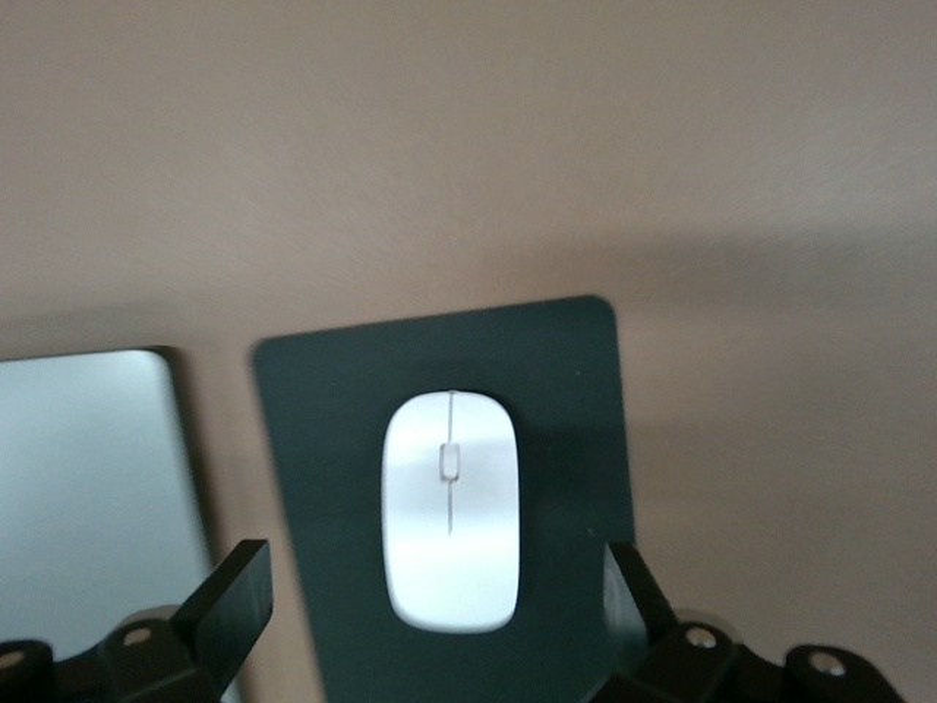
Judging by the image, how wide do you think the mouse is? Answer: 5.8 cm
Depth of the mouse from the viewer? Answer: 23.9 cm
